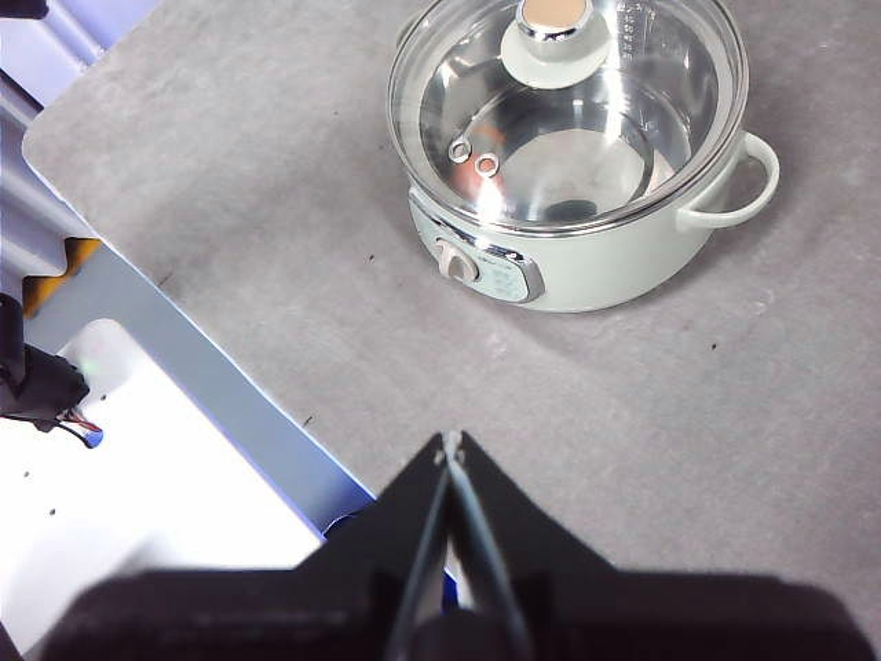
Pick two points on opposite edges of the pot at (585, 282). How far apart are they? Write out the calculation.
True size ≈ 24.6 cm
Edge pixels: (399, 156), (777, 156)
Size in the image = 777 - 399 = 378 px
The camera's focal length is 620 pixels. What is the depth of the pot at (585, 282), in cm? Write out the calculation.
Distance from the camera = focal length * true size / size in the image = 620 * 24.6 / 378 = 40.3 cm
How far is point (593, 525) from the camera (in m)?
0.441
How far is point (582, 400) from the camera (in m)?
0.477
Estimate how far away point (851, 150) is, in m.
0.507
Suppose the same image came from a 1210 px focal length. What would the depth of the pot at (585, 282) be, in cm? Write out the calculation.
Distance from the camera = focal length * true size / size in the image = 1210 * 24.6 / 378 = 78.7 cm
